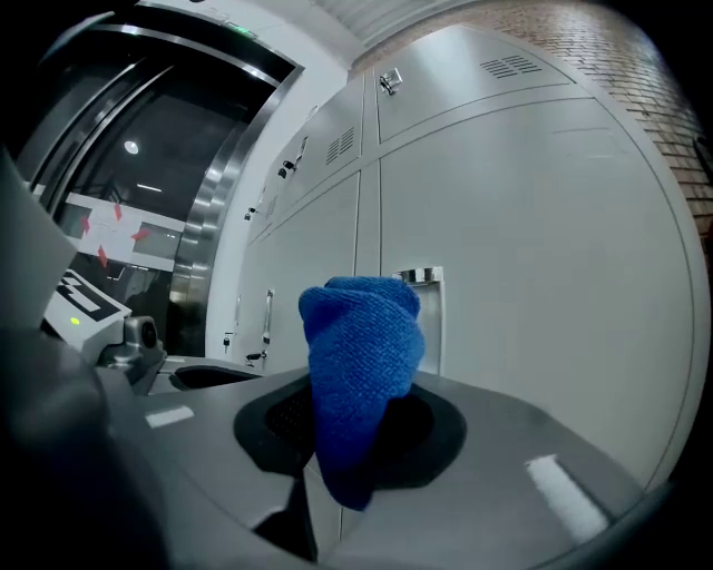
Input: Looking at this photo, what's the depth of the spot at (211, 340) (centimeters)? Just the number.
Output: 46.9
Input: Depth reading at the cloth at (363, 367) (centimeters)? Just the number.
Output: 5.6
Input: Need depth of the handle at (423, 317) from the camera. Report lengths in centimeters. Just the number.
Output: 12.0
